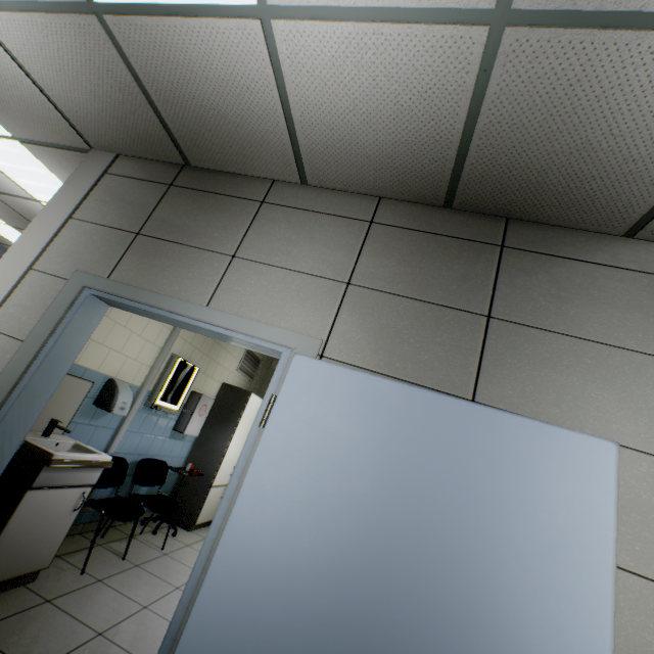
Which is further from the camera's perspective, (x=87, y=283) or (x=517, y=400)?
(x=87, y=283)

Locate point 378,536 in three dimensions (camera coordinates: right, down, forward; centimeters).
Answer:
(21, 85, 133)

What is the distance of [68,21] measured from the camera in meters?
1.84

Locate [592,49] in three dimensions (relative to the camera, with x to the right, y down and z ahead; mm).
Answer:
(991, -1037, 1222)

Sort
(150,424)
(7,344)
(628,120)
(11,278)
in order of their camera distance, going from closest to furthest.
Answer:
(628,120) → (7,344) → (11,278) → (150,424)

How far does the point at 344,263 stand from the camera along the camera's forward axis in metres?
2.07

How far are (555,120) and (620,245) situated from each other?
902 millimetres

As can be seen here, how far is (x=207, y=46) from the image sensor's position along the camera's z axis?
170 centimetres

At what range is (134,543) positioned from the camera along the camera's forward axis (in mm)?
3758

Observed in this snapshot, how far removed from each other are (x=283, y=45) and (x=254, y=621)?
2.54m

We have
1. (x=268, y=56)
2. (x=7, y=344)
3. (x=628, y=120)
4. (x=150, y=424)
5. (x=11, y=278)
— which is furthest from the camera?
(x=150, y=424)

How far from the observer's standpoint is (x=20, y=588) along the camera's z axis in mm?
2436

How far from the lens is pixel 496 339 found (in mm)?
1748

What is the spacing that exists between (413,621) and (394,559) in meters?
0.19

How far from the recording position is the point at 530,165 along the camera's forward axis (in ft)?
5.53

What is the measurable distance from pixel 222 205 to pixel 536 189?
2024 millimetres

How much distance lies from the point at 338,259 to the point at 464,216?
0.85 meters

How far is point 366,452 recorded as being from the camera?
4.83 feet

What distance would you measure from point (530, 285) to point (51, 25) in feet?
10.3

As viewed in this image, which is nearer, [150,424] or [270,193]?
[270,193]

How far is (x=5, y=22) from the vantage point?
1.99 meters

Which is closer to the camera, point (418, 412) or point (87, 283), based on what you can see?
point (418, 412)

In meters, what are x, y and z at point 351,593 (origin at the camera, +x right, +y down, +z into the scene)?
(0.09, 1.03, 1.27)
